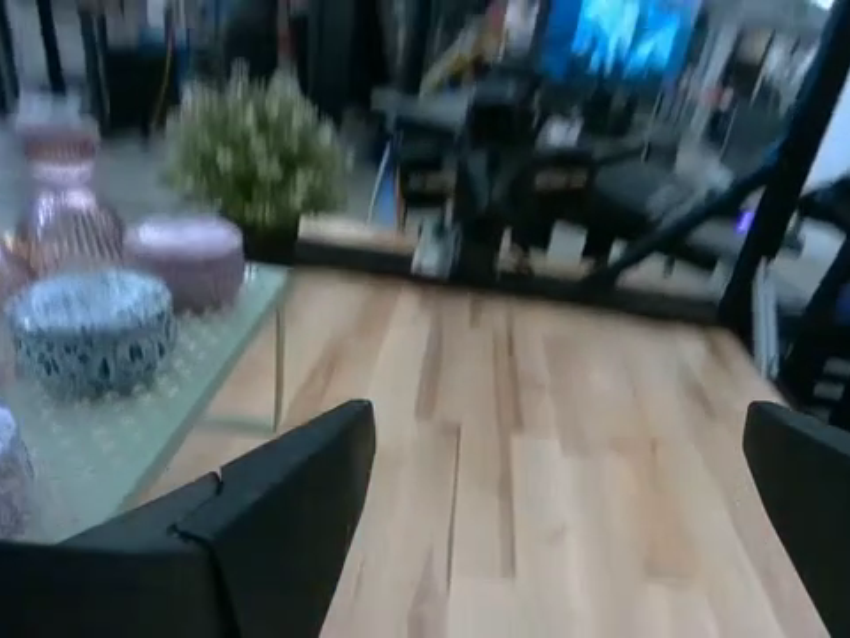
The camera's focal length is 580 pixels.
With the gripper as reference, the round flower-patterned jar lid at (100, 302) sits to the left.
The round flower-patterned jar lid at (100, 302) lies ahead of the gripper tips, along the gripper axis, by thirteen centimetres.
